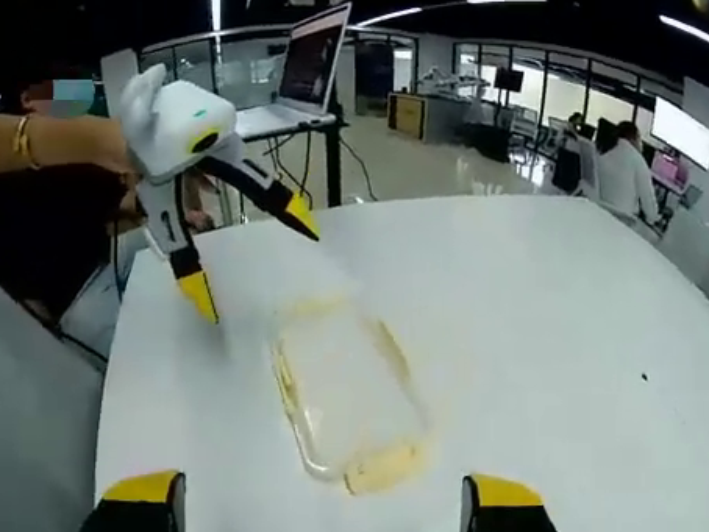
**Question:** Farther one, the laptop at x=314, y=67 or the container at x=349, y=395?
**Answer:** Probably the laptop.

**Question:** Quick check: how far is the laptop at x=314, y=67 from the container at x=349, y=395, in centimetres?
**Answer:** About 61.2 centimeters, straight-line.

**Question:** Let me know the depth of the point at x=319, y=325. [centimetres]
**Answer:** Somewhere near 33.1 centimeters.

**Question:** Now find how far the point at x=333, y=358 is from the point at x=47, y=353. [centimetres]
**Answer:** About 28.8 centimeters, straight-line.

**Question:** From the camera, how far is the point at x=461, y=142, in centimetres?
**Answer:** I'd say 459.8 centimeters.

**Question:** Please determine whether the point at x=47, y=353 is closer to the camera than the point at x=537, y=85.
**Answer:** yes

